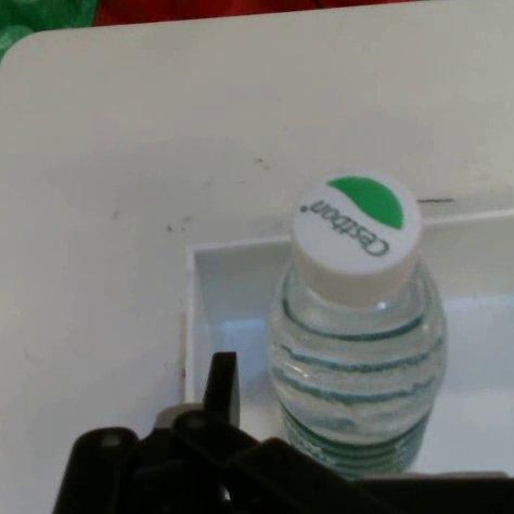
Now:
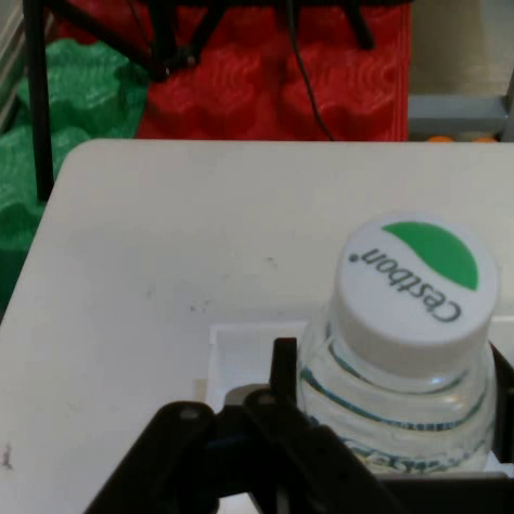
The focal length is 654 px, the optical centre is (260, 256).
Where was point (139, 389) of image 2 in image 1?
[110, 331]
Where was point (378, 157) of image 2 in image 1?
[384, 23]
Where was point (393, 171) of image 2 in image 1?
[403, 39]
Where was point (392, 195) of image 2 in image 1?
[404, 69]
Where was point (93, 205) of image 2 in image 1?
[39, 112]
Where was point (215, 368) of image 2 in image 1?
[194, 300]
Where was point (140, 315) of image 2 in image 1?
[105, 240]
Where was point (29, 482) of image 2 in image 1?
out of view
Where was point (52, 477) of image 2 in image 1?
[12, 445]
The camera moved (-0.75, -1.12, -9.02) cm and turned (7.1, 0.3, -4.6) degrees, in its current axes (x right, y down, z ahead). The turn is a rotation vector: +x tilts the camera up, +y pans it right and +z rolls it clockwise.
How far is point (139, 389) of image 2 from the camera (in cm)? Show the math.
Same point in image 1: (110, 331)
Lens distortion: small
Corrected for the turn = (110, 331) rotated by (-7.1, -0.3, 4.6) degrees = (94, 402)
Shift in x = 94 - 139 = -45 px
Pixels from centre = 94 - 260 = -166 px
Depth = (focal length * move right - pixels from centre * move ahead) / shift = (654 * (-0.75) - (-166) * (-9.02)) / (-45) = (-490.5 - 1497.32) / (-45) = -1987.82 / (-45) = 44.2 cm
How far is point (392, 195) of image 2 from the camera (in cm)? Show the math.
Same point in image 1: (404, 69)
Lens distortion: small
Corrected for the turn = (404, 69) rotated by (-7.1, -0.3, 4.6) degrees = (408, 166)
Shift in y = 166 - 195 = -29 px
Pixels from centre = 166 - 256 = -90 px
Depth = (focal length * move down - pixels from centre * move ahead) / shift = (654 * (-1.12) - (-90) * (-9.02)) / (-29) = (-732.48 - 811.8) / (-29) = -1544.28 / (-29) = 53.3 cm
